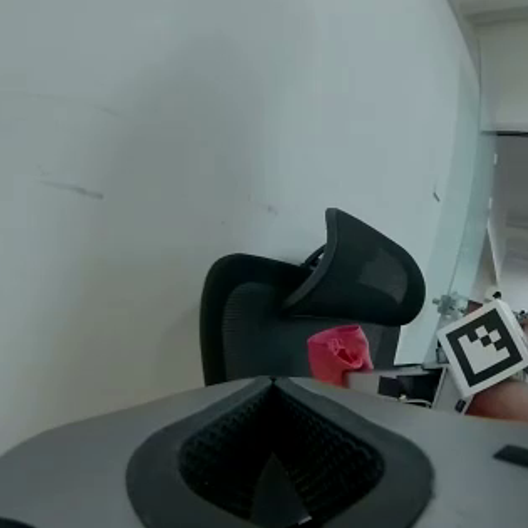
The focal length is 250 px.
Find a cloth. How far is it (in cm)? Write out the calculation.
Location: (334, 349)
Endpoints: (309, 362), (368, 349)
Apparent size = √((368 − 309)² + (362 − 349)²) = 60 px
Actual size ≈ 7.2 cm
Distance = focal length × actual size / apparent size = 250 × 7.2 / 60 = 30.0 cm
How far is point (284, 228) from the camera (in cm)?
45.1
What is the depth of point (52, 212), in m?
0.237
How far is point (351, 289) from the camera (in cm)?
40.2
